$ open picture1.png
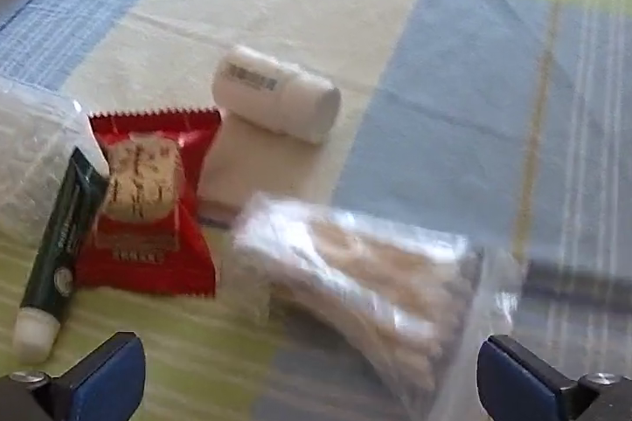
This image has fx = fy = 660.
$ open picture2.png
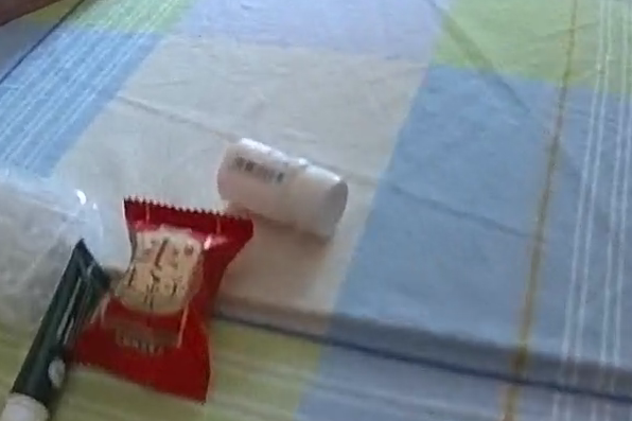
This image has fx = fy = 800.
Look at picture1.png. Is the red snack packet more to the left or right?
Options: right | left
left

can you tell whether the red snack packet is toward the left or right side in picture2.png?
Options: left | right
left

